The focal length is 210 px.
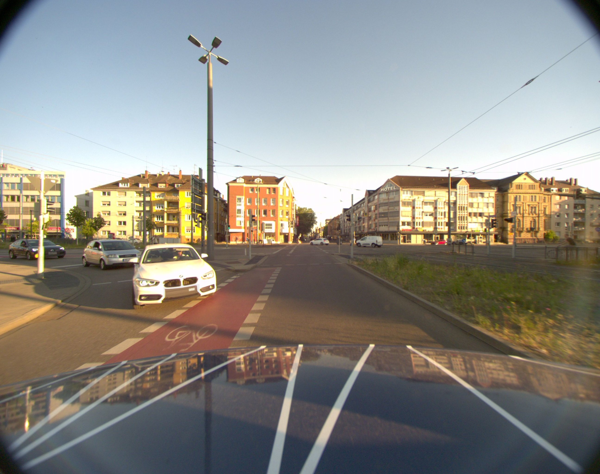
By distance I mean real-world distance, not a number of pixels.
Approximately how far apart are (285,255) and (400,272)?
11138 mm

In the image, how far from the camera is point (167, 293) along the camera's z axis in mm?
4728

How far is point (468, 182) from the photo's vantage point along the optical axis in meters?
62.2

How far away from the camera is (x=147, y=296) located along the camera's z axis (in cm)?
444

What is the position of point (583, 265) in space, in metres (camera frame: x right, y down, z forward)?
(15.84, 1.44, 11.81)

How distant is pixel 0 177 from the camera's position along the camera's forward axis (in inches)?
2256

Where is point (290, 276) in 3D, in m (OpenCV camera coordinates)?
(-0.47, 1.58, 9.02)

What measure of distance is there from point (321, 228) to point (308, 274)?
59234 millimetres

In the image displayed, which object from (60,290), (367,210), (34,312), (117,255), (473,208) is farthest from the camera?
(367,210)

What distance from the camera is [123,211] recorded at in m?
59.3

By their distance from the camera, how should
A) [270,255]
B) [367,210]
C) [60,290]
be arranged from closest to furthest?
[60,290] < [270,255] < [367,210]

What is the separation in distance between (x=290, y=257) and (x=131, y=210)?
210 feet

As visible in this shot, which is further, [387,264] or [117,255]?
[117,255]

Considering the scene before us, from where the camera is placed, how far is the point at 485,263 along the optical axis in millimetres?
12587

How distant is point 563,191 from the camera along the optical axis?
67.6m

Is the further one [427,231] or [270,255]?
[427,231]

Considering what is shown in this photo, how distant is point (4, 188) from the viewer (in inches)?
2257

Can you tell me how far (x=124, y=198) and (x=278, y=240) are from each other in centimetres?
4468

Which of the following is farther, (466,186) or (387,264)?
(466,186)

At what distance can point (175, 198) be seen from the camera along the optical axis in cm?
5751

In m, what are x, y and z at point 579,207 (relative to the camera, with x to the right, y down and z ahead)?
(90.16, -10.28, 68.14)

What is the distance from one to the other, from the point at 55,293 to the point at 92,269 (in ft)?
20.2

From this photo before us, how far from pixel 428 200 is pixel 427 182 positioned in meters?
7.07
